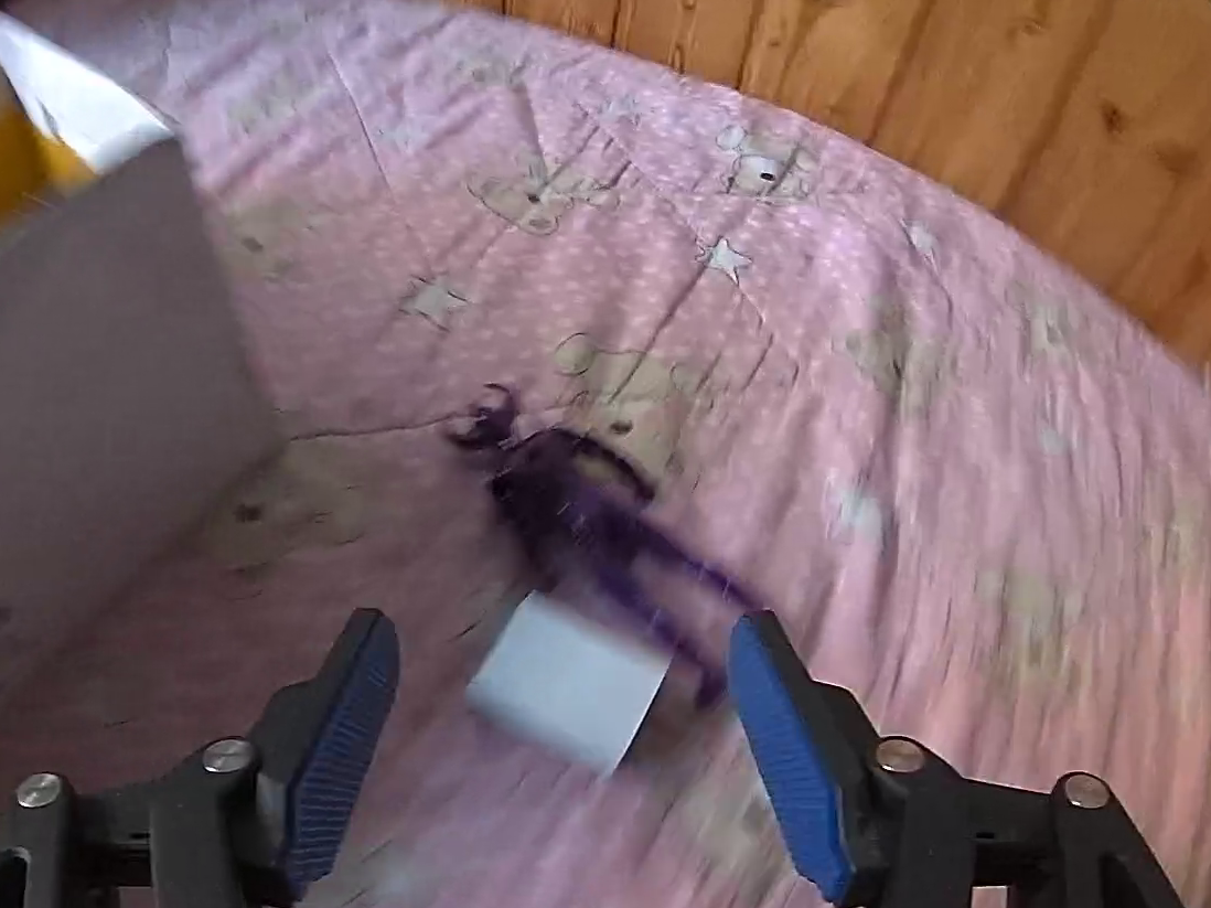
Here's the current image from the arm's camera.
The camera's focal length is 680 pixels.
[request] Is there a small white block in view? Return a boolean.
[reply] true
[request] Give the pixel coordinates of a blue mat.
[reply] This image doesn't seem to have a blue mat in it.
